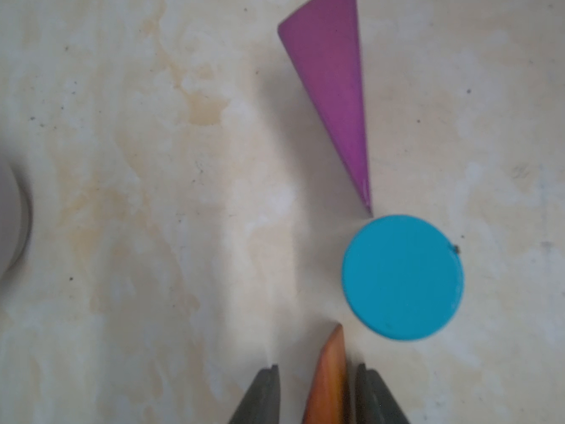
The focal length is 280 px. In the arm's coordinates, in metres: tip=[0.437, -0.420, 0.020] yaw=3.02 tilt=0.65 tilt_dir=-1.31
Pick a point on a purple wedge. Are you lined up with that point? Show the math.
Purple wedge: at (332, 71)
Where the gripper would land if it went straight down: (310, 376)
Offset right in the image ≈ 0.014 m
Offset up in the image ≈ 0.084 m
Image right, in the arm's axes = (cos(yaw), sin(yaw)) = (cos(3.02), sin(3.02)) = (-0.993, 0.121)
Image up, in the arm's axes = (-sin(yaw), cos(yaw)) = (-0.121, -0.993)
Move = offset right × image right + offset up × image up = 0.014 × (-0.993, 0.121) + 0.084 × (-0.121, -0.993) = (-0.024, -0.082) m
New position = tip + move = (0.437, -0.420) + (-0.024, -0.082) = (0.413, -0.502) m
Length of the move = √((-0.024)² + (-0.082)²) = 0.085 m
Lined up (within 0.02 m)? 0.085 ≥ 0.02, so no
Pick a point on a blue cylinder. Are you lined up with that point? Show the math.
Blue cylinder: at (402, 275)
Where the gripper would land if it went straight down: (310, 376)
Offset right in the image ≈ 0.030 m
Offset up in the image ≈ 0.033 m
Image right, in the arm's axes = (cos(yaw), sin(yaw)) = (cos(3.02), sin(3.02)) = (-0.993, 0.121)
Image up, in the arm's axes = (-sin(yaw), cos(yaw)) = (-0.121, -0.993)
Move = offset right × image right + offset up × image up = 0.030 × (-0.993, 0.121) + 0.033 × (-0.121, -0.993) = (-0.034, -0.029) m
New position = tip + move = (0.437, -0.420) + (-0.034, -0.029) = (0.403, -0.449) m
Length of the move = √((-0.034)² + (-0.029)²) = 0.045 m
Lined up (within 0.02 m)? 0.045 ≥ 0.02, so no
